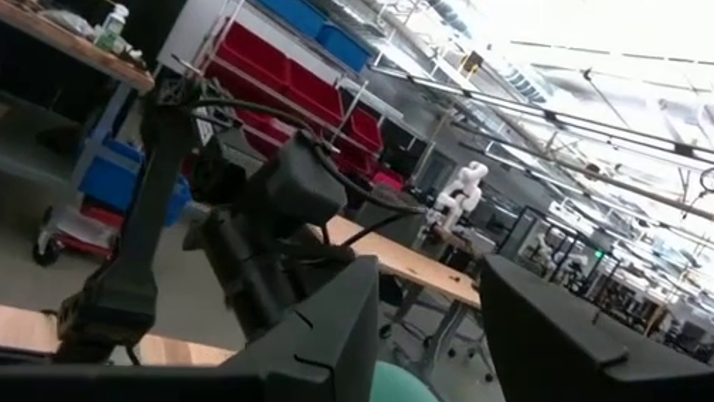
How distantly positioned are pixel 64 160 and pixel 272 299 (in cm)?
245.6

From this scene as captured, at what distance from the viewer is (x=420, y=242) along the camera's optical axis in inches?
140.63

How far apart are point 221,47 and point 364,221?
63.56 inches

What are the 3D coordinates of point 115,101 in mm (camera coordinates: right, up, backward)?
(-1106, 460, -2149)

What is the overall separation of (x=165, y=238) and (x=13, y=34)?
141.1 centimetres

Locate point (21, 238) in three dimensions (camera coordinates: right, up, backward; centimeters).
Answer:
(-158.0, -17.7, -224.4)

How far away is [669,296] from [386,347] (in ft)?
11.736

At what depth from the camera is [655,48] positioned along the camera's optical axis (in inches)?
148.10

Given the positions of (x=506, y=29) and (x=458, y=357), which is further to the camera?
(x=506, y=29)

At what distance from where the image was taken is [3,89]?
8.824 feet

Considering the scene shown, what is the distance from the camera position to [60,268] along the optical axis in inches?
85.98

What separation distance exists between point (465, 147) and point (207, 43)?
3.277 m

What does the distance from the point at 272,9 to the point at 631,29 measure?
2.991 meters

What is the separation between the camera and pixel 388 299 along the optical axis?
9.901 feet

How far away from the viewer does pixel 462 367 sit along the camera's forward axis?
3807 mm

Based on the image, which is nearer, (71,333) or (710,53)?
(71,333)

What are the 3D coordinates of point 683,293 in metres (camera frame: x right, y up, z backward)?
(3.576, -1.019, -4.781)

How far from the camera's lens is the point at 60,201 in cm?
222.1

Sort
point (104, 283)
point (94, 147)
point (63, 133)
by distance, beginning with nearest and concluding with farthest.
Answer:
1. point (104, 283)
2. point (94, 147)
3. point (63, 133)

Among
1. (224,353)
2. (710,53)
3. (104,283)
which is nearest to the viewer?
(104,283)

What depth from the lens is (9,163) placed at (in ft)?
6.673

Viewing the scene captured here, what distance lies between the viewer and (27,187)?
8.887ft
